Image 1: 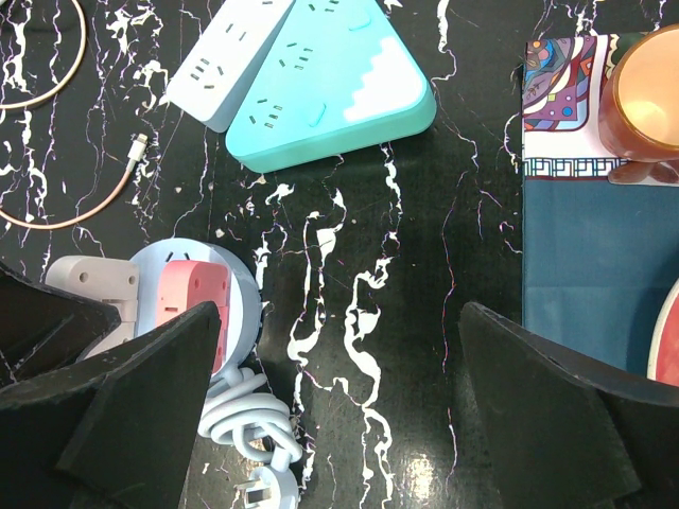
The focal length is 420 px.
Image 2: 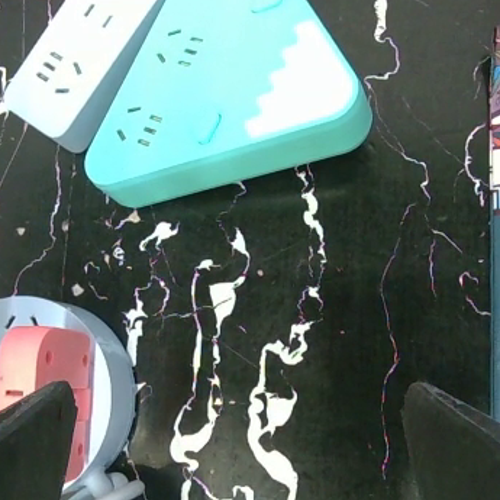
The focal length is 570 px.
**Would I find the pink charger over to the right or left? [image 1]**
left

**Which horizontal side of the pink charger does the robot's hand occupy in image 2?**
right

